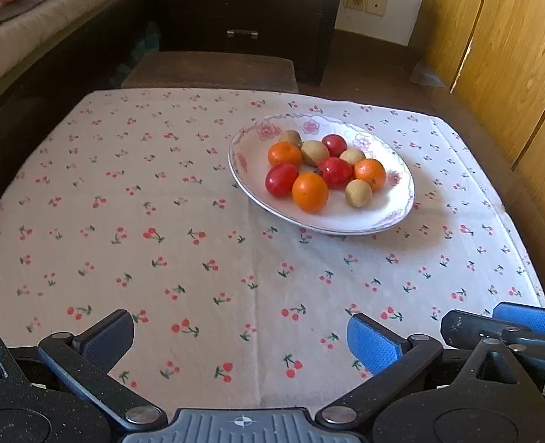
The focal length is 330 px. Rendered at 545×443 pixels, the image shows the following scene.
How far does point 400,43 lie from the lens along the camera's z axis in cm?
125.9

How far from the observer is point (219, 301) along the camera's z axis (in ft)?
0.769

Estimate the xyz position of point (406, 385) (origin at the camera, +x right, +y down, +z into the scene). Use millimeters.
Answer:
(33, 39, 69)

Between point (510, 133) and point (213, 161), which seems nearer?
point (213, 161)

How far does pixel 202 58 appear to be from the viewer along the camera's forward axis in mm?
531

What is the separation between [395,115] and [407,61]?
42.22 inches

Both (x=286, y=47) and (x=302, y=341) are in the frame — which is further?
(x=286, y=47)

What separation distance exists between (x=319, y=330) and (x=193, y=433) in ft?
0.617

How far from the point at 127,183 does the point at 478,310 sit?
0.351m

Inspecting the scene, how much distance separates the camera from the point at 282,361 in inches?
8.27

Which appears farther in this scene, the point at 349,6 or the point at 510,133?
the point at 349,6

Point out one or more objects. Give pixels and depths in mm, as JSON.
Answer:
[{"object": "white flowered plate", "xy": [395, 210], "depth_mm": 291}, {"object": "tablecloth", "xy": [155, 250], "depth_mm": 254}]

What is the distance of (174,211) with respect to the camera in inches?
11.18

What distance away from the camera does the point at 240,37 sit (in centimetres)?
90.1

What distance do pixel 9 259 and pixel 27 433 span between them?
0.811 feet

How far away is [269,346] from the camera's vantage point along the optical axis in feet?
0.710

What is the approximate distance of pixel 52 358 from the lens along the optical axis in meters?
0.070

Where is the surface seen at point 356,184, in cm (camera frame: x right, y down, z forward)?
(7.8, -3.5, 30.1)
